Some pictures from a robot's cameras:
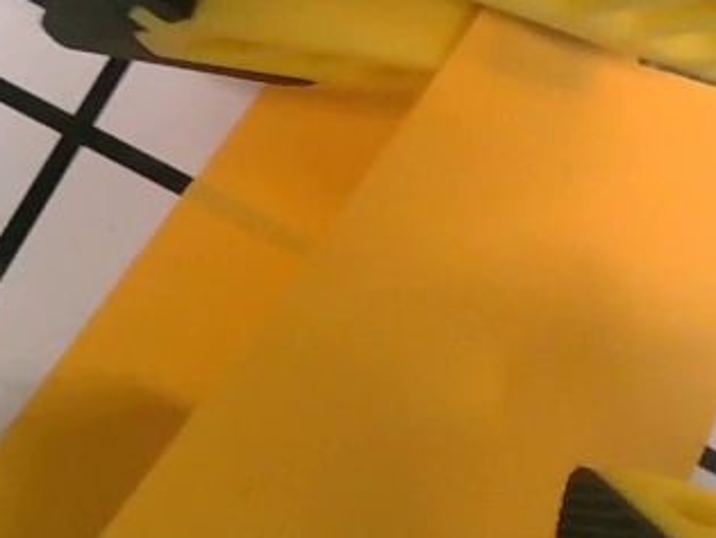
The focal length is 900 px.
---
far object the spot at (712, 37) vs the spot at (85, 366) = spot at (85, 366)
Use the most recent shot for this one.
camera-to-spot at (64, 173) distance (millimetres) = 144
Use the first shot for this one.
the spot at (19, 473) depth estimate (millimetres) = 132
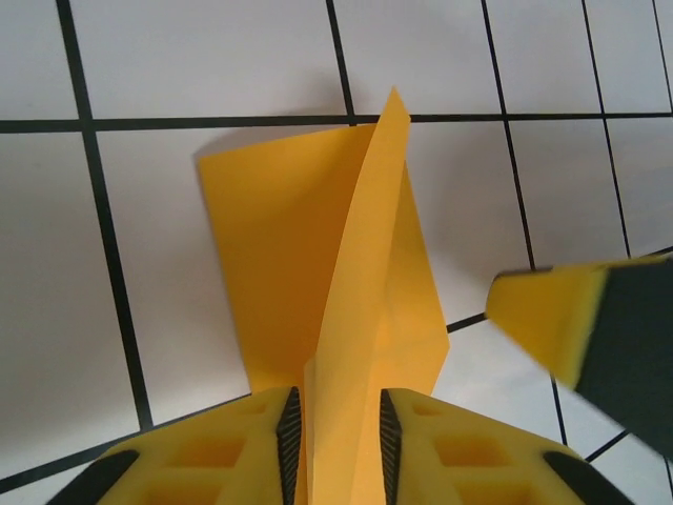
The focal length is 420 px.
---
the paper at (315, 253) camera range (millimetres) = 164
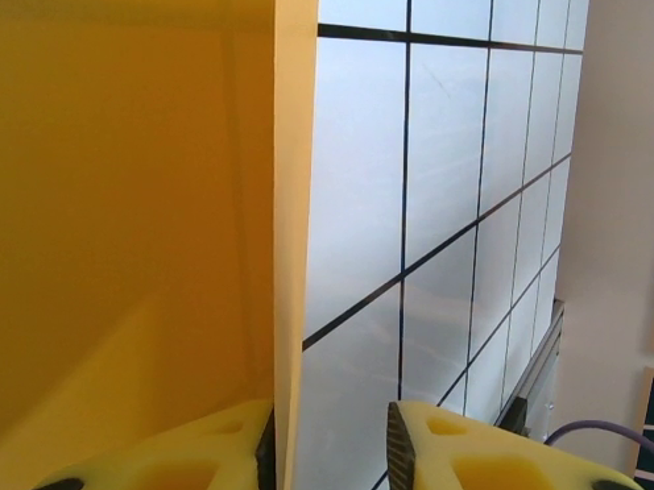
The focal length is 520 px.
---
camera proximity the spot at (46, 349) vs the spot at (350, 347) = spot at (46, 349)
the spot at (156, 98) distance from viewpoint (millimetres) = 112
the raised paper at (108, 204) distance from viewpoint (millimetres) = 107
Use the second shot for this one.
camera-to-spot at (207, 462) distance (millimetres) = 72
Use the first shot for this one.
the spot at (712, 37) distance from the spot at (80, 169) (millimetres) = 101
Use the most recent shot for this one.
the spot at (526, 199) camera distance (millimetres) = 410
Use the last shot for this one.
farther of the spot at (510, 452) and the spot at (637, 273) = spot at (637, 273)
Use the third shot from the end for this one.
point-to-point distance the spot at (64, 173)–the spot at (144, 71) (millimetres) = 23
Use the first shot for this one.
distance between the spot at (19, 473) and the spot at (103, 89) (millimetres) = 64
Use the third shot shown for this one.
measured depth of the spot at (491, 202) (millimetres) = 329
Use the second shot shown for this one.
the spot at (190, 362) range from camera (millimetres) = 140
